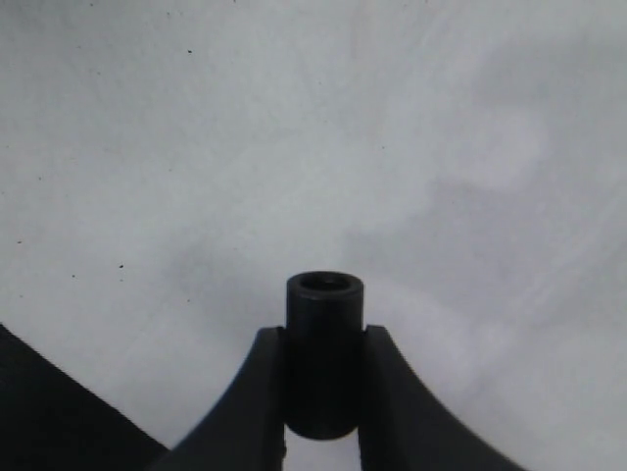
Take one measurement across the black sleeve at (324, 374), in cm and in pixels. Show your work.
Actual size ≈ 3.9 cm
Edges: (324, 271), (324, 440)
Size in pixels = 440 - 271 = 169 px
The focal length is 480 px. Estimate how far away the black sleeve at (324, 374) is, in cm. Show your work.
Distance from the camera = focal length · actual size / size in pixels = 480 · 3.9 / 169 = 11.1 cm
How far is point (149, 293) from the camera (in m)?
0.235
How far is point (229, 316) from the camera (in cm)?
23.8
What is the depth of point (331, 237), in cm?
23.3
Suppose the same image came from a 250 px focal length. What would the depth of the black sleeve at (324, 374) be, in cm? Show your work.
Distance from the camera = focal length · actual size / size in pixels = 250 · 3.9 / 169 = 5.8 cm
